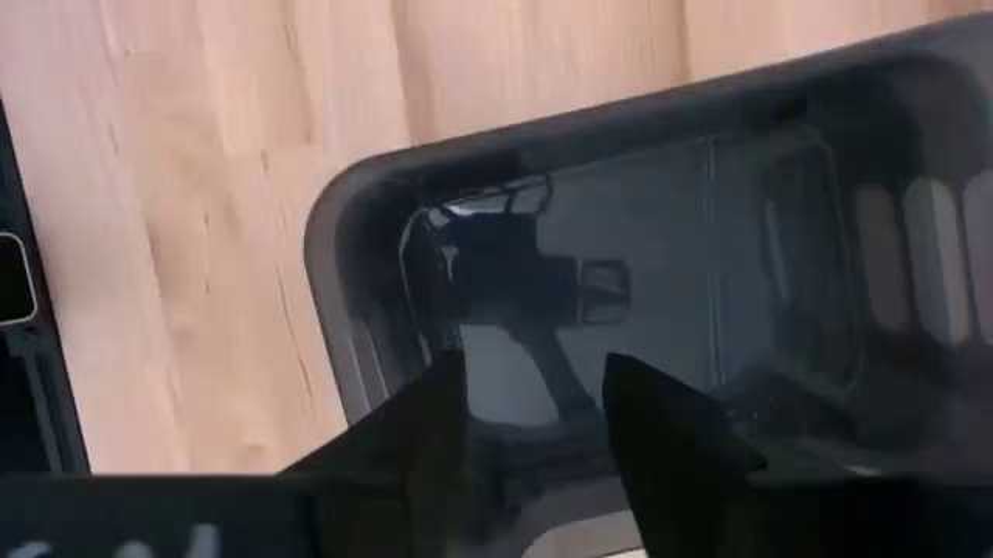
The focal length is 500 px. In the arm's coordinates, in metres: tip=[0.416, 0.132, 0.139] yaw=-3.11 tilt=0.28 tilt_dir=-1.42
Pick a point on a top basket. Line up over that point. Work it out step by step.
Top basket: at (621, 295)
Where the gripper would land: (526, 299)
Gap right in the image ≈ 0.045 m
Gap up in the image ≈ 0.002 m
Image right, in the arm's axes = (cos(yaw), sin(yaw)) = (cos(-3.11), sin(-3.11)) = (-1.000, -0.032)
Image up, in the arm's axes = (-sin(yaw), cos(yaw)) = (0.032, -1.000)
Move = gap right × image right + gap up × image up = 0.045 × (-1.000, -0.032) + 0.002 × (0.032, -1.000) = (-0.045, -0.003) m
Goal = tip + move = (0.416, 0.132) + (-0.045, -0.003) = (0.371, 0.129) m
Distance to move = √((-0.045)² + (-0.003)²) = 0.045 m
Lined up to begin with (within 0.02 m)? 0.045 ≥ 0.02, so no
